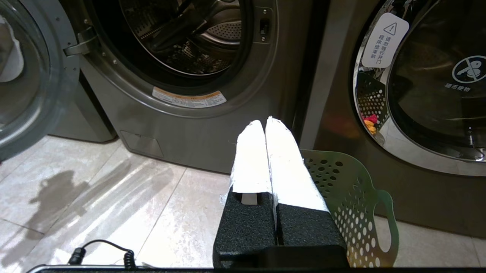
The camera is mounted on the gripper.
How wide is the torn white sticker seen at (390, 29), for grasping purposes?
54 millimetres
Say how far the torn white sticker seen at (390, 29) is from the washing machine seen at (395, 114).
193 millimetres
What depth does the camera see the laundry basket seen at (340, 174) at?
673 millimetres
